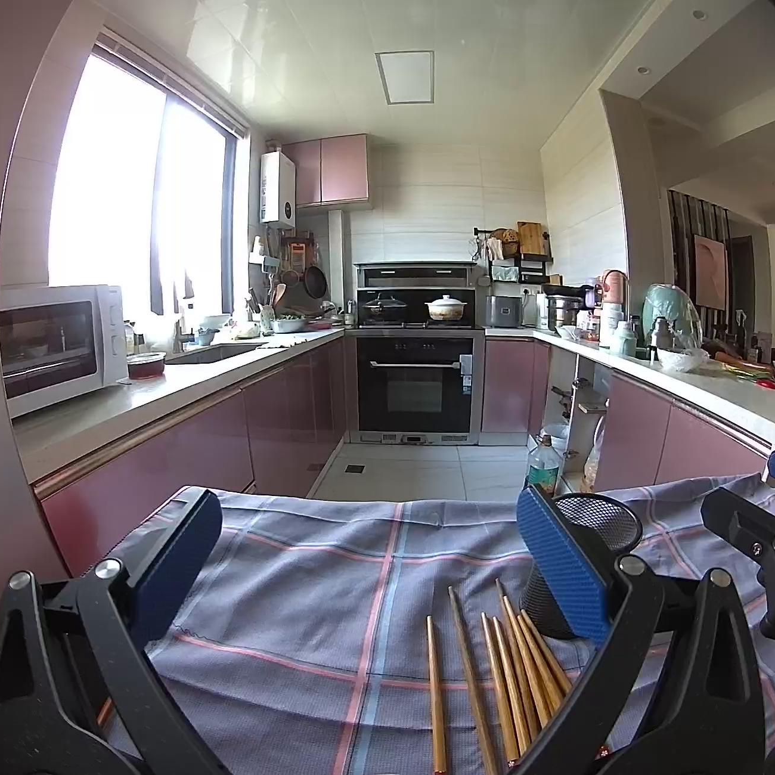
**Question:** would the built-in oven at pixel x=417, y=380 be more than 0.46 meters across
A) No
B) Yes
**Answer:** B

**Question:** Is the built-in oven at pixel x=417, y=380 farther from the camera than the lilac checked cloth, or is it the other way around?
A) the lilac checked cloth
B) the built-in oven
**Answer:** B

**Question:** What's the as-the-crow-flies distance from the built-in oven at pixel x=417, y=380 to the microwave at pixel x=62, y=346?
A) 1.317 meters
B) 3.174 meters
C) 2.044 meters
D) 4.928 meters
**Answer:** C

